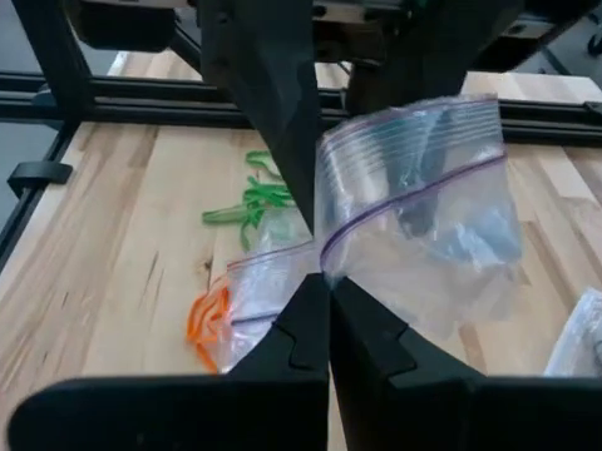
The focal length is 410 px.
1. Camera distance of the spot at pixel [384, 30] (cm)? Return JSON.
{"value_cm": 16.0}
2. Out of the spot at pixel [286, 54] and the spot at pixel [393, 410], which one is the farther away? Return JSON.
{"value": "spot at pixel [286, 54]"}
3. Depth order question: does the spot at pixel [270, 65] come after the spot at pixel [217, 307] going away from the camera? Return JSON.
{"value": false}
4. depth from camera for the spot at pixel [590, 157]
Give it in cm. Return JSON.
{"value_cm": 53.1}
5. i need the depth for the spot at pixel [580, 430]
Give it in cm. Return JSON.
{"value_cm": 3.8}
